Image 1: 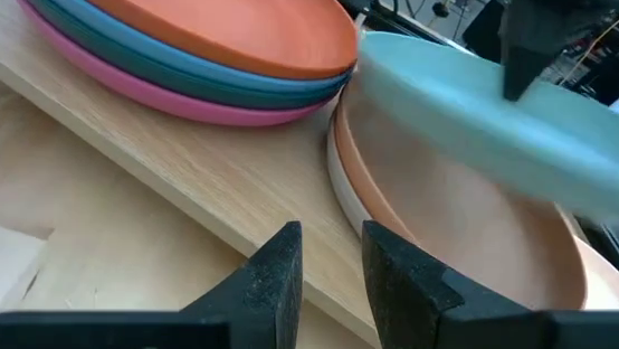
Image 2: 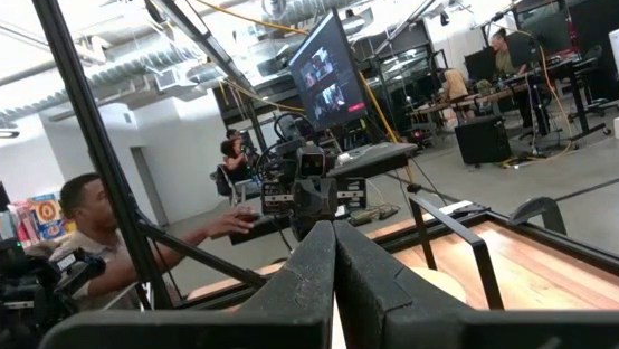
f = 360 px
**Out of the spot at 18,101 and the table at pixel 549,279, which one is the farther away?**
The spot at 18,101.

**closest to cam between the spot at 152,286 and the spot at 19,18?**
The spot at 152,286.

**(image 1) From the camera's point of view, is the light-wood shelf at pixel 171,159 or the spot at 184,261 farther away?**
The spot at 184,261.

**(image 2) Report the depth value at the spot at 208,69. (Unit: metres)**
5.070m.

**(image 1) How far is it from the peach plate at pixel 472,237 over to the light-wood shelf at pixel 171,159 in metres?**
0.182m.

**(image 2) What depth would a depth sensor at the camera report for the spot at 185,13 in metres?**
3.622m.

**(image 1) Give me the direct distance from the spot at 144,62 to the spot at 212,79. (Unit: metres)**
0.027m.

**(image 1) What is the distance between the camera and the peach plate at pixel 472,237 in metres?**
0.227m.

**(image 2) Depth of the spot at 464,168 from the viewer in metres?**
4.220m.

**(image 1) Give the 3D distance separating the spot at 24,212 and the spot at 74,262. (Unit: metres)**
0.034m.

